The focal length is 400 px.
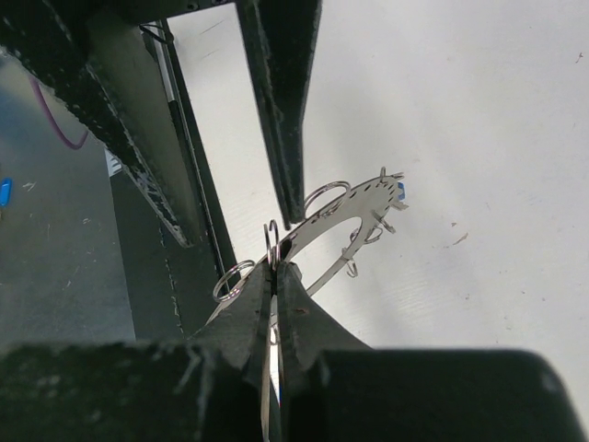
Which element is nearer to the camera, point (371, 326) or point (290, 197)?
point (290, 197)

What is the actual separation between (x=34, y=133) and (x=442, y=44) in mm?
620

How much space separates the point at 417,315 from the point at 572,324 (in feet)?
0.424

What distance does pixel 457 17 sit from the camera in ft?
1.483

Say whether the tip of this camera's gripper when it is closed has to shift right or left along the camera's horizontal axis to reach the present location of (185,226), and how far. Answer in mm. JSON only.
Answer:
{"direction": "left", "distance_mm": 30}

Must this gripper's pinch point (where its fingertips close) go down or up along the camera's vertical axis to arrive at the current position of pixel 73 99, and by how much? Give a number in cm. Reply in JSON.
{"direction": "up", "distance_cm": 4.9}

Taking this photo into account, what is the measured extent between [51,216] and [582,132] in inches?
26.29

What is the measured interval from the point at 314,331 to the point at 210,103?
1.631ft

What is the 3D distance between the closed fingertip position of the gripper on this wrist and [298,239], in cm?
2.0

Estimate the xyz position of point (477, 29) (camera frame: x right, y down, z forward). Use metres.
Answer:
(0.199, -0.209, 0.442)

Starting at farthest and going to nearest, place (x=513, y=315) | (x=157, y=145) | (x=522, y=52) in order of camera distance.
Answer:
(x=522, y=52)
(x=513, y=315)
(x=157, y=145)

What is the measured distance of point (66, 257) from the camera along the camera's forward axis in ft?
1.799

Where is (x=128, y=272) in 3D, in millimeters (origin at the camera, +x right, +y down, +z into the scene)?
(-217, 67, 508)

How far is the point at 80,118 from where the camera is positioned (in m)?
0.098

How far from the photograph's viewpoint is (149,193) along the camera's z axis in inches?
4.64

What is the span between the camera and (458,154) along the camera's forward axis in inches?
16.42

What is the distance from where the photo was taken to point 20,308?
55.5 cm

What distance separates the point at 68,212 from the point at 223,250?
0.267 m

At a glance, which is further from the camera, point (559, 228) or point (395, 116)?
point (395, 116)

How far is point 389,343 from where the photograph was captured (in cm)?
39.4

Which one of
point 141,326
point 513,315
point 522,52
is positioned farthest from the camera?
point 141,326

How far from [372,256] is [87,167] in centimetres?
43.4

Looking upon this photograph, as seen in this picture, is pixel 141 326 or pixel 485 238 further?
pixel 141 326

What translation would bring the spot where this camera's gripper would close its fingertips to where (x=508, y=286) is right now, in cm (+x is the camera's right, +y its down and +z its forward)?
(20.6, 4.2, 22.6)

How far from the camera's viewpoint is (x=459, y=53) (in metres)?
0.442

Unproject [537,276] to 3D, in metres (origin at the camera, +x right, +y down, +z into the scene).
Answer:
(0.222, 0.051, 0.369)

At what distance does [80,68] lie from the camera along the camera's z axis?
0.089 meters
